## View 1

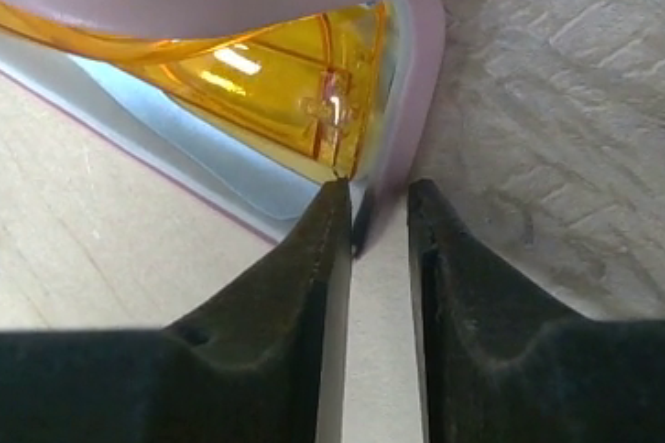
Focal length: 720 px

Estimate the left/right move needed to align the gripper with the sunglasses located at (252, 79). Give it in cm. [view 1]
left by 2.9
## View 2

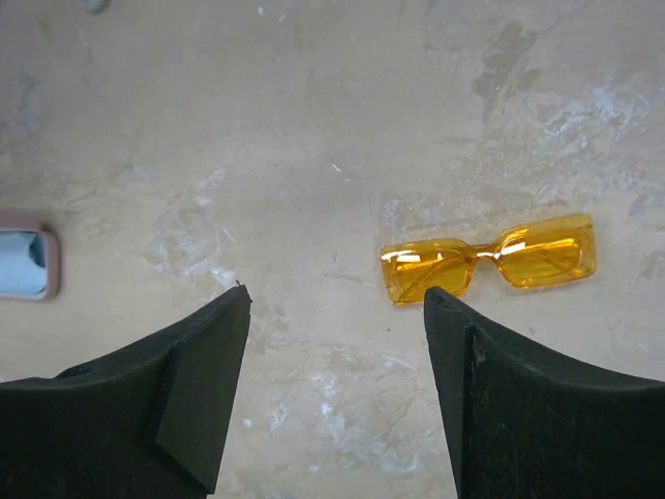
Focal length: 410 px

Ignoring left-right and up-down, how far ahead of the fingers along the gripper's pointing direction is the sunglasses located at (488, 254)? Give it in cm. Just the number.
9.7
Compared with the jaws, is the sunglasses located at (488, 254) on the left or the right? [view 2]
right
